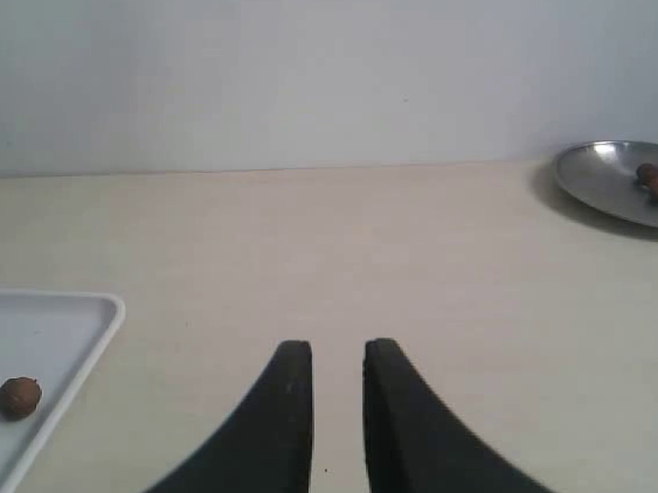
> how far behind point (430, 294), depth-wise, is point (386, 40)?
Approximately 5.0 inches.
> What's the distance to point (305, 173) from the camera position?
Maybe 26.6 inches.
> Is point (113, 367) nearer to the camera than point (50, 57), or the other way round?
Point (113, 367) is closer to the camera.
> Depth estimate for point (290, 323), please.
I'd estimate 17.5 inches.
> What is the distance between the camera and point (421, 207)?
23.5 inches or so.
